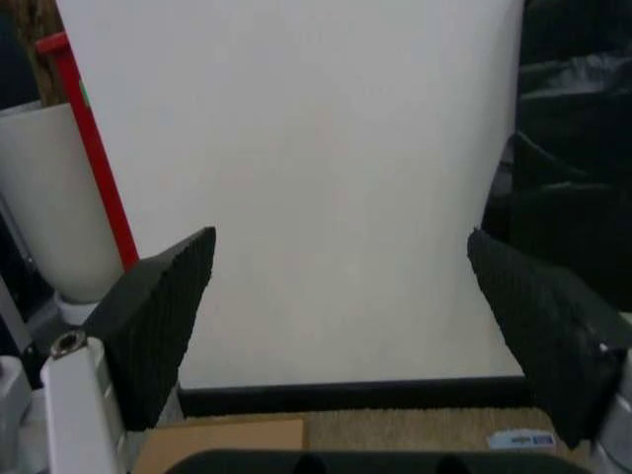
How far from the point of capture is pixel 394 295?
53.5 cm

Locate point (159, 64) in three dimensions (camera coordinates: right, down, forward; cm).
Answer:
(-22.6, -19.2, 45.0)

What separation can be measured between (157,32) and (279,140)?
0.20 meters

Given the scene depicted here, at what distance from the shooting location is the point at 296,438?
537mm

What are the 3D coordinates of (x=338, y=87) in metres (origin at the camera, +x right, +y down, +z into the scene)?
(0.031, -0.160, 0.438)

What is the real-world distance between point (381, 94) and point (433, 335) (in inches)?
12.57

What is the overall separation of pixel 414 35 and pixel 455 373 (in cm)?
43.5

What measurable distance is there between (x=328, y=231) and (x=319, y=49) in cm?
20.1

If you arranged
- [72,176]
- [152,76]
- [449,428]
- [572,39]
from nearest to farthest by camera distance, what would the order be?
1. [572,39]
2. [152,76]
3. [449,428]
4. [72,176]

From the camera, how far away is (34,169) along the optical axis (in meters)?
0.69

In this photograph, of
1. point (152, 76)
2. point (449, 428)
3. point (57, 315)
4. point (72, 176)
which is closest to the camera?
point (152, 76)

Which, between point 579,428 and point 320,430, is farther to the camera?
point 320,430

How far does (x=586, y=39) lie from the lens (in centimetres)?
35.4

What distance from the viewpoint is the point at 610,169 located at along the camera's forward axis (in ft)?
1.23

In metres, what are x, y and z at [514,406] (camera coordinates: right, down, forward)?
(0.362, 0.224, 0.575)

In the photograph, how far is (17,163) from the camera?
2.251ft

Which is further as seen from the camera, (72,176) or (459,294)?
(72,176)

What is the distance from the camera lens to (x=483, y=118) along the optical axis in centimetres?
43.2

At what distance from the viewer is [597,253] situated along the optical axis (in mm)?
407

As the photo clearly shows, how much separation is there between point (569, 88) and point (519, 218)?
12.5 cm

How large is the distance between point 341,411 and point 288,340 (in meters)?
0.16

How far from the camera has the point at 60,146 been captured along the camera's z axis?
68.2cm

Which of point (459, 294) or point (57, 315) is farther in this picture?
point (57, 315)
